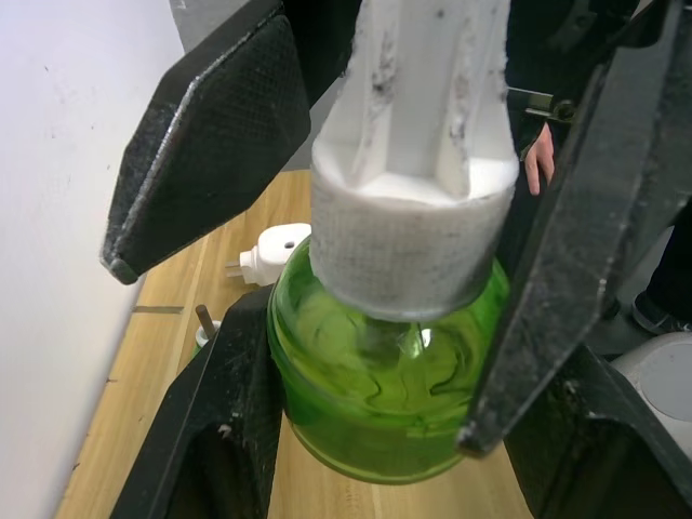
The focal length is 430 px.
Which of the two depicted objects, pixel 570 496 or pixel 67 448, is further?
pixel 67 448

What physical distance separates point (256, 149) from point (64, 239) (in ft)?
0.986

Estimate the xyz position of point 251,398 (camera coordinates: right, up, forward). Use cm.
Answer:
(-1.4, -2.0, 6.1)

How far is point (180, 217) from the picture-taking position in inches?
2.47

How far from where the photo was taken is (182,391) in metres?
0.062

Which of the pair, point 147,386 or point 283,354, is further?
point 147,386

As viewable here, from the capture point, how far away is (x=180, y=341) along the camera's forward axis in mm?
343

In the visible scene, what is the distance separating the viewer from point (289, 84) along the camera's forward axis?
7.1 cm

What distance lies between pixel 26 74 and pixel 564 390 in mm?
367

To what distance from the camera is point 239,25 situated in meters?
0.064

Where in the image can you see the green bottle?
(384, 378)

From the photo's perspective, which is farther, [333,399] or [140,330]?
[140,330]

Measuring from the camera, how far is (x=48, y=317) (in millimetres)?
279

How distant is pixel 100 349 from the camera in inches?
13.02

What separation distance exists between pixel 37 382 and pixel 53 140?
0.557 feet

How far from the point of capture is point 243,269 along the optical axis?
1.167 ft

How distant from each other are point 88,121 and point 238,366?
376 mm

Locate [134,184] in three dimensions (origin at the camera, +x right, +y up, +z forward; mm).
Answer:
(-28, 10, 57)
